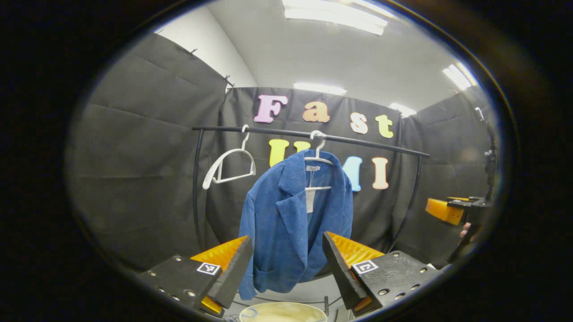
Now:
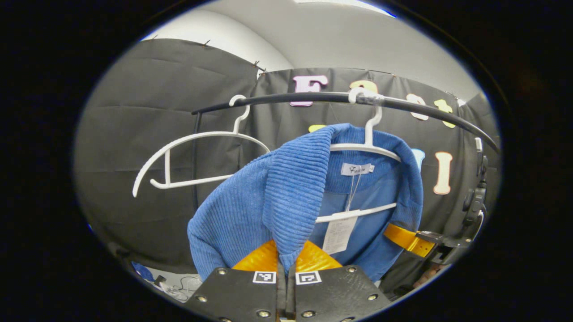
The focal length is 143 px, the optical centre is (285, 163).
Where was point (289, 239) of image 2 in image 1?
[298, 189]
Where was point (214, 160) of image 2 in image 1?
[186, 169]
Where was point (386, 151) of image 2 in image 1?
[326, 160]
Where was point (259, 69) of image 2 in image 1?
[228, 84]
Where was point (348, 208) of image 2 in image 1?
[310, 186]
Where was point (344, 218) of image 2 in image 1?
[309, 190]
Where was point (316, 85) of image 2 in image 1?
[277, 104]
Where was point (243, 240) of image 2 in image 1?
[273, 200]
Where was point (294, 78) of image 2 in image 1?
[259, 96]
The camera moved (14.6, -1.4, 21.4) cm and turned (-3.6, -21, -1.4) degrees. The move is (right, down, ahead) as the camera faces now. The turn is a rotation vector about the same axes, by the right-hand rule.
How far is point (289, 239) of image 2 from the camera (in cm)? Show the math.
Same point in image 1: (298, 189)
Lens distortion: too large to triangulate
Estimated depth ≈ 9.6 cm
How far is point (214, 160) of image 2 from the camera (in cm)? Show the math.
Same point in image 1: (186, 169)
Lens distortion: too large to triangulate
Estimated depth ≈ 96.8 cm
